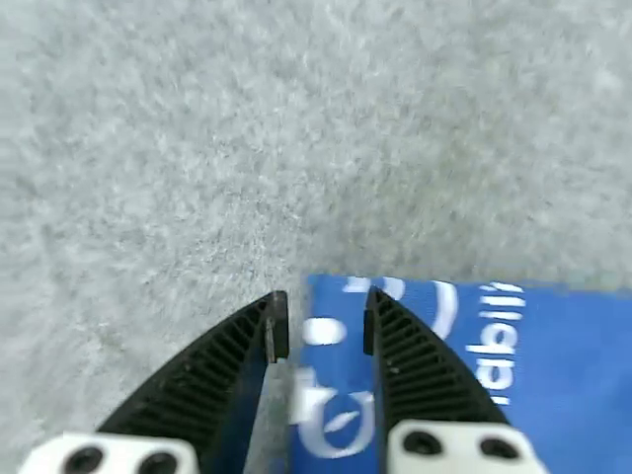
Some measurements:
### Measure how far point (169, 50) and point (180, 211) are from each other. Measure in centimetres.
About 5.9 cm

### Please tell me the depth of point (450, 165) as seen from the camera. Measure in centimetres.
About 19.5 cm

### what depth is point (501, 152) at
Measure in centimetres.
About 20.0 cm

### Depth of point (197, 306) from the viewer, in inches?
About 6.8 in

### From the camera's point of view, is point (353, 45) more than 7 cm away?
Yes

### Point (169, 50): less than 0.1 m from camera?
No

